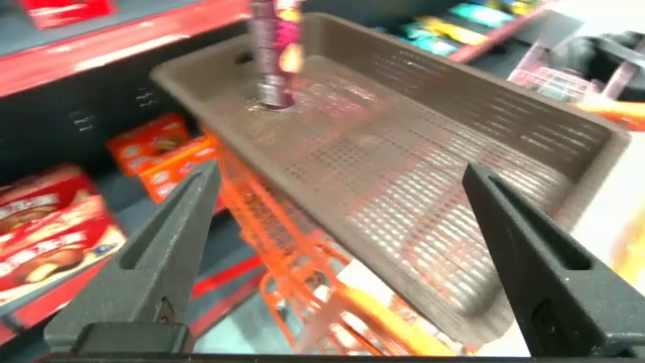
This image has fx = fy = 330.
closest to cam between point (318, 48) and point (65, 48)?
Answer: Point (65, 48) is closest.
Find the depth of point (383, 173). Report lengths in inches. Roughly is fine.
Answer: 18 inches or so.
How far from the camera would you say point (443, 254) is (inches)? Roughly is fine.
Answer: I'd estimate 15 inches.
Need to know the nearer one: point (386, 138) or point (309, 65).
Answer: Looks like point (386, 138).
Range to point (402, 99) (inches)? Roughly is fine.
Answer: 23 inches from the camera.
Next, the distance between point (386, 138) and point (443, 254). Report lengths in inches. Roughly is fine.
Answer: It comes to 8 inches.
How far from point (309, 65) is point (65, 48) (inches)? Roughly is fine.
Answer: The distance is about 15 inches.
